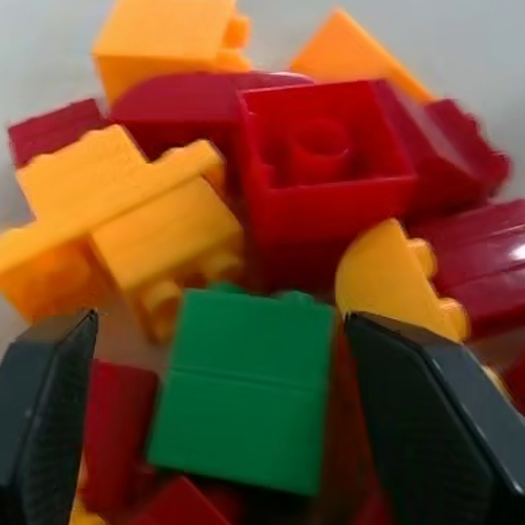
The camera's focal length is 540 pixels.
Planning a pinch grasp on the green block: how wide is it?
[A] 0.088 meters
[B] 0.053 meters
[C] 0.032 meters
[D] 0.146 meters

[C] 0.032 meters

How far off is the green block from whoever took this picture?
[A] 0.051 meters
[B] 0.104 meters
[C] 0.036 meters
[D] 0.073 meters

[B] 0.104 meters

